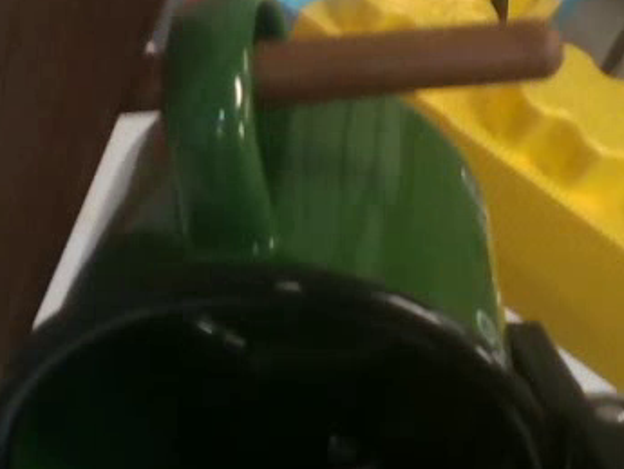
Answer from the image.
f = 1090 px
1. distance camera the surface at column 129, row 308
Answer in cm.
Somewhere near 13.2 cm.
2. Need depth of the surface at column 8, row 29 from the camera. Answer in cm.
About 12.8 cm.
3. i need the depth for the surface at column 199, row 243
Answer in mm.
Looks like 135 mm.
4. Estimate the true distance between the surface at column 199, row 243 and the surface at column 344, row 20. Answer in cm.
The distance is about 82.9 cm.
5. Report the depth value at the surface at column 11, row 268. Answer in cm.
Around 15.9 cm.
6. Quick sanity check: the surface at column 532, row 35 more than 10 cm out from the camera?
Yes.
